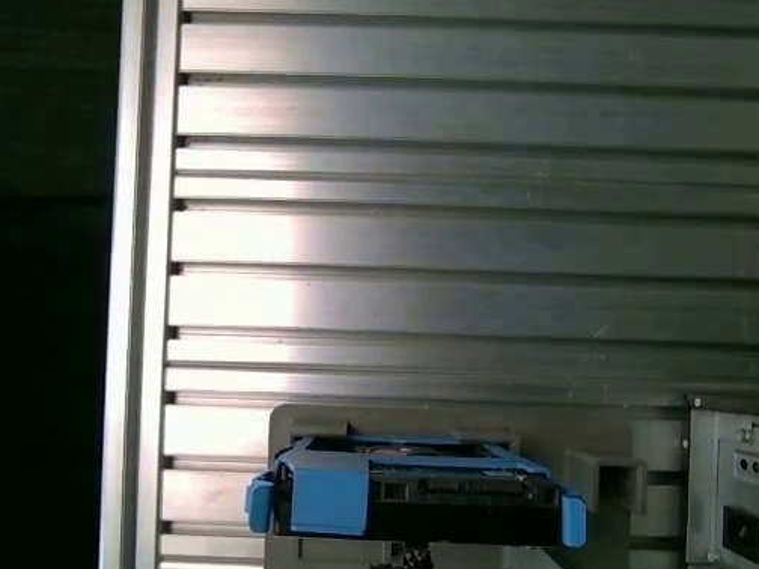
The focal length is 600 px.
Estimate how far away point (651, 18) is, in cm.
36.5
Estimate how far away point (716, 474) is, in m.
0.341
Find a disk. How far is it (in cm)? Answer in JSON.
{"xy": [411, 492], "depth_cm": 20.8}
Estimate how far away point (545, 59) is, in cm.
36.6
